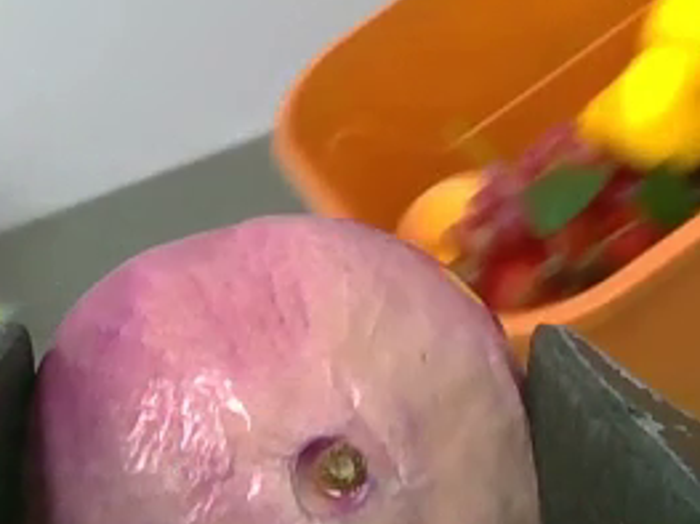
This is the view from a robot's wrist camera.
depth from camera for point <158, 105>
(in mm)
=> The depth is 892 mm.
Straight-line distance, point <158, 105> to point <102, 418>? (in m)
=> It comes to 0.796 m.
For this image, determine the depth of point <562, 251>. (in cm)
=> Roughly 51.3 cm.
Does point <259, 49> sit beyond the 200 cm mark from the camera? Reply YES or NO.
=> NO
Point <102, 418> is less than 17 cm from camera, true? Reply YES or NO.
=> YES
